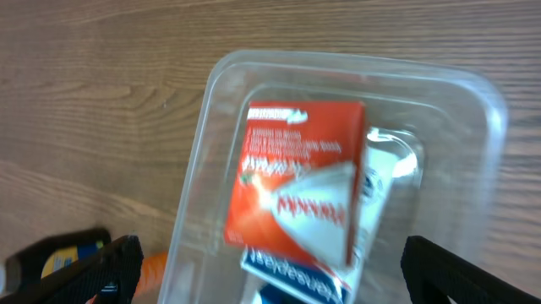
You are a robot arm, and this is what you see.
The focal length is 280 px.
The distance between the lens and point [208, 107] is 26 centimetres.
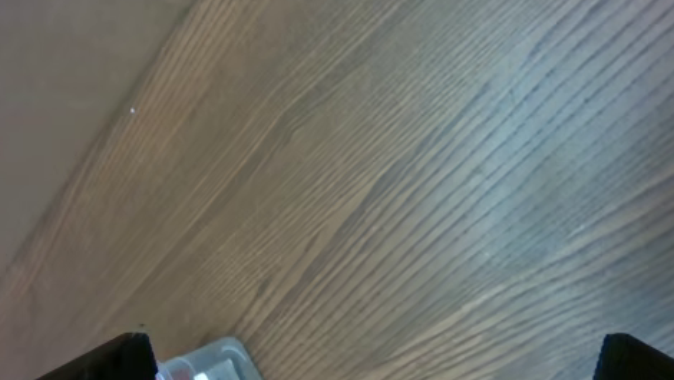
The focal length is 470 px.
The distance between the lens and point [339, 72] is 39 centimetres.
